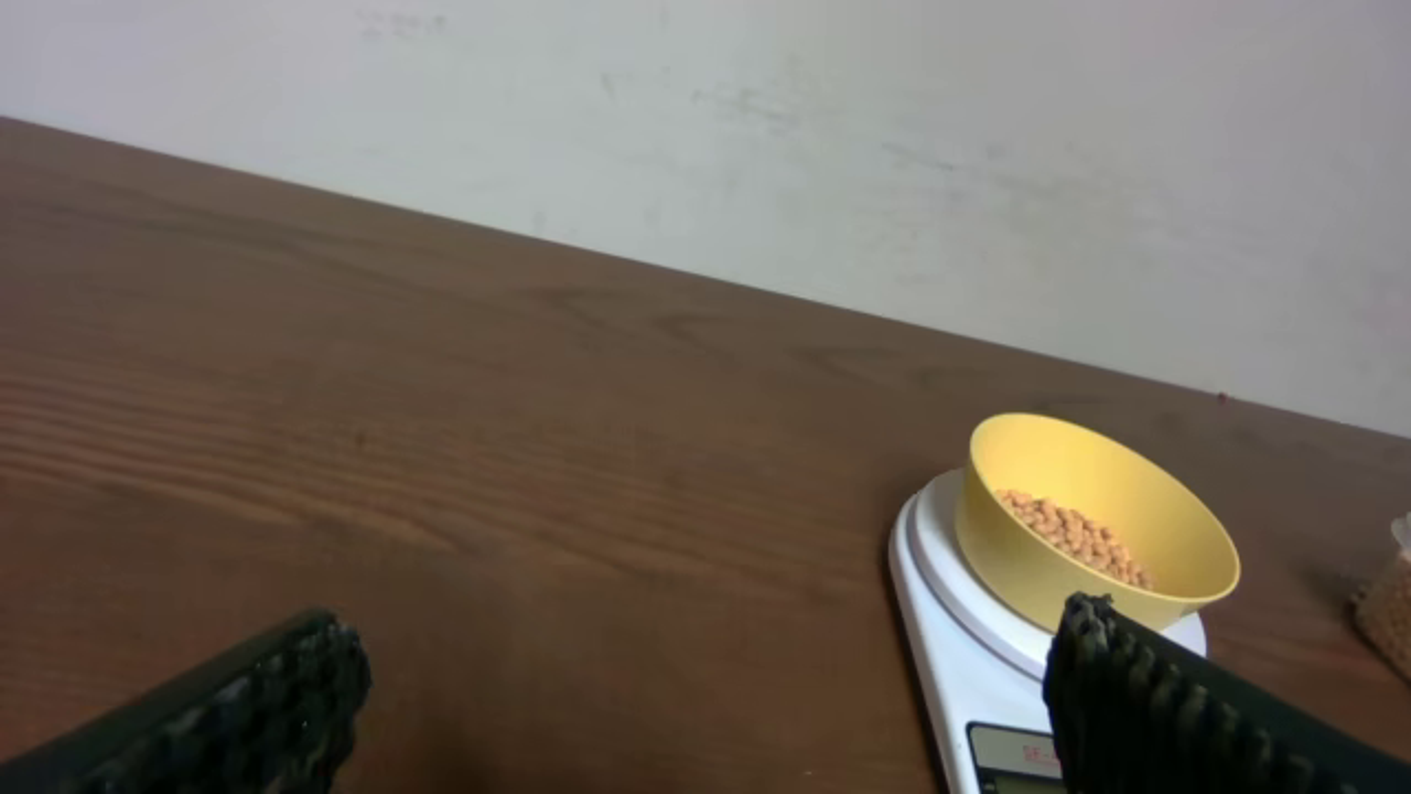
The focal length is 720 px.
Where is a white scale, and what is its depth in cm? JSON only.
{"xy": [977, 647], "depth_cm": 30.4}
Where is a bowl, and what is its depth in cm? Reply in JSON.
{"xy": [1041, 455], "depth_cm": 37.0}
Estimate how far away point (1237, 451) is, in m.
0.612
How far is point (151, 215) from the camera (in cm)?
46.7
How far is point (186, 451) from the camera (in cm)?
31.0
